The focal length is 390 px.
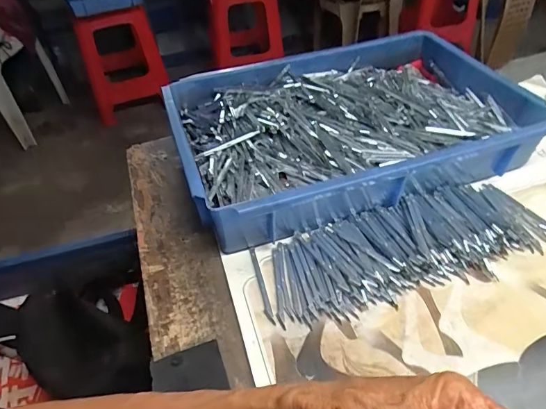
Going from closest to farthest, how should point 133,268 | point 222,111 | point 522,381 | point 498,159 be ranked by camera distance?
point 522,381
point 498,159
point 222,111
point 133,268

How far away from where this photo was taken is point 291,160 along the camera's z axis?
1.603 ft

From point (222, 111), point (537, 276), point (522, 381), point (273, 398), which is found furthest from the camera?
point (222, 111)

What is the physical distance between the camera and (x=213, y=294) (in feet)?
1.293

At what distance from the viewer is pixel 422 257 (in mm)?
393

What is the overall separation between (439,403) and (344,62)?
533mm

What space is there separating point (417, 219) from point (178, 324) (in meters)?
0.274

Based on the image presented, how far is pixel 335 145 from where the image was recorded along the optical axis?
502mm

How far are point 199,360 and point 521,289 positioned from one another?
0.312 metres

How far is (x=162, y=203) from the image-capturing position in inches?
19.64

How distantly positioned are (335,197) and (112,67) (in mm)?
2150

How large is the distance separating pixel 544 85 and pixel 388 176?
42.1cm

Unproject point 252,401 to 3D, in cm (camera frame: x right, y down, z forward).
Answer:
(-1.3, 12.0, 23.9)

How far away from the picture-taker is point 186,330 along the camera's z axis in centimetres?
36.7

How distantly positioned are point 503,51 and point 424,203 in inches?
39.55

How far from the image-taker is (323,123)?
0.525 metres

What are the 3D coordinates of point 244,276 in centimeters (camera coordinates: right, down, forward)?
(-3.0, 7.5, 40.8)

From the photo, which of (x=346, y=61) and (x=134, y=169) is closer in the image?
(x=134, y=169)

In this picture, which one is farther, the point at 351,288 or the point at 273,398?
the point at 351,288

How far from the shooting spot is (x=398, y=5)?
1.871 meters

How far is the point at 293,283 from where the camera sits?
15.48 inches

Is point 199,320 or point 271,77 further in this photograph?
point 271,77

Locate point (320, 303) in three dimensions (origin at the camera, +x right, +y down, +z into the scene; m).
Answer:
(0.045, 0.094, 0.374)
